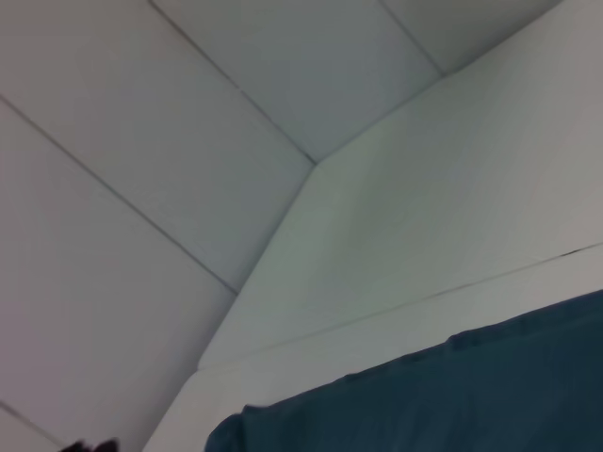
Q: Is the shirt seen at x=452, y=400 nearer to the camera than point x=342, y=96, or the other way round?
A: The shirt seen at x=452, y=400.
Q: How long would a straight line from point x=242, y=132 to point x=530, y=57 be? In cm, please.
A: 63.4 cm.
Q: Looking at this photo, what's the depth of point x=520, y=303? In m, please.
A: 0.479 m.
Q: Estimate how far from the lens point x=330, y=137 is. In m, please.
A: 1.275 m.
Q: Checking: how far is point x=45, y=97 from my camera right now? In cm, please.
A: 104.3 cm.
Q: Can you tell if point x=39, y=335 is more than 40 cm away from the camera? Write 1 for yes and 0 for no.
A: 1
